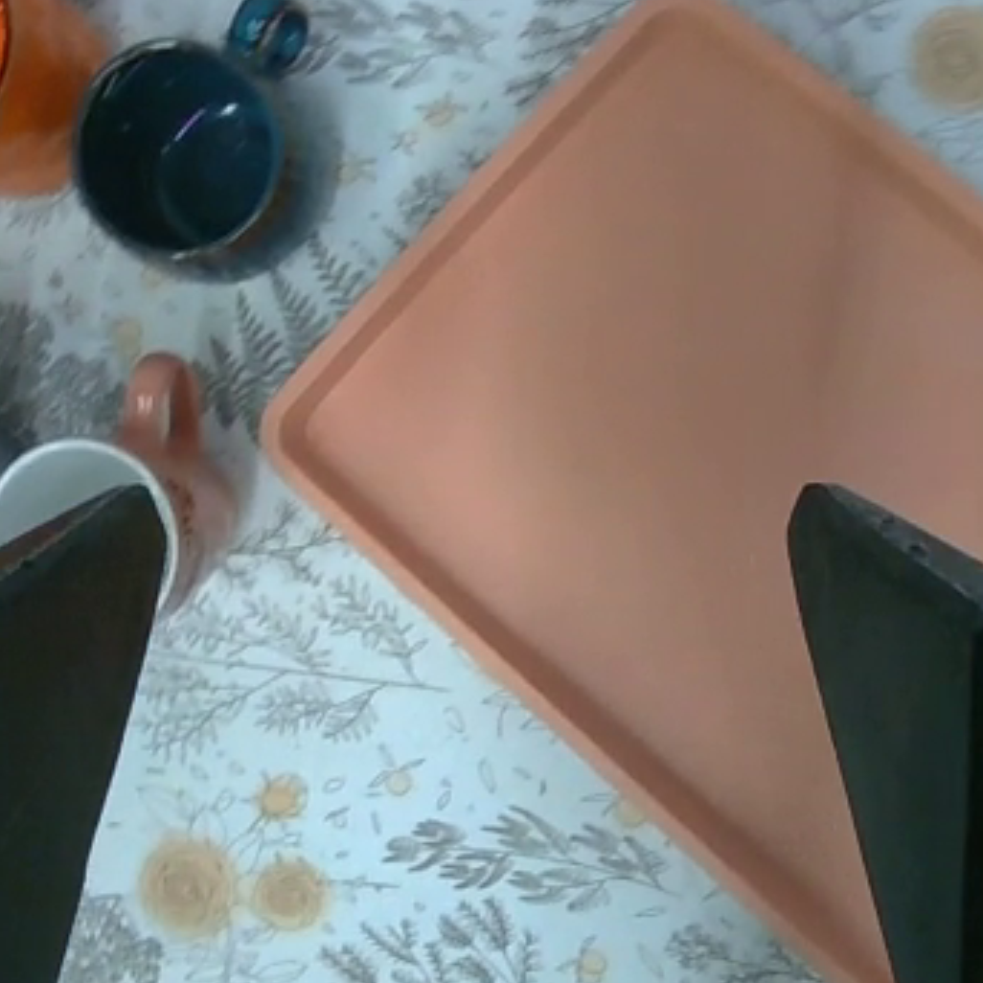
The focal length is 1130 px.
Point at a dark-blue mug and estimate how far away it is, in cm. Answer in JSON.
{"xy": [196, 173], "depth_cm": 43.8}
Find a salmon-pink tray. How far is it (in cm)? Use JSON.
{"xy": [708, 297], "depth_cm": 40.3}
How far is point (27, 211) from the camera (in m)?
0.454
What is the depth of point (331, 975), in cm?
43.7
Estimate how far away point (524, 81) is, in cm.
42.6
